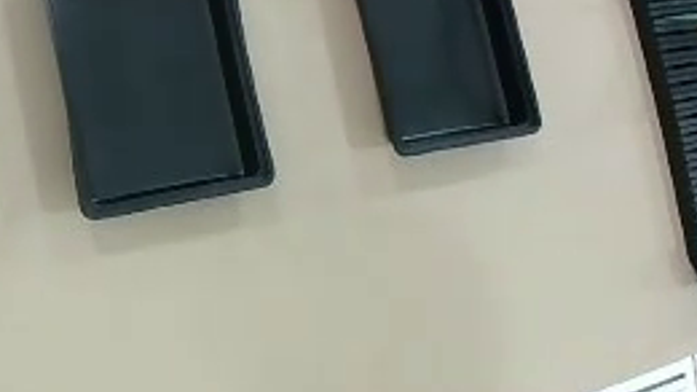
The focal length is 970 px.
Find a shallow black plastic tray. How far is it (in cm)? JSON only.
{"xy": [162, 103], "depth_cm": 67.1}
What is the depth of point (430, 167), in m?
0.745
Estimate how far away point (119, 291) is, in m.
0.664
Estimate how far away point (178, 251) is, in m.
0.677
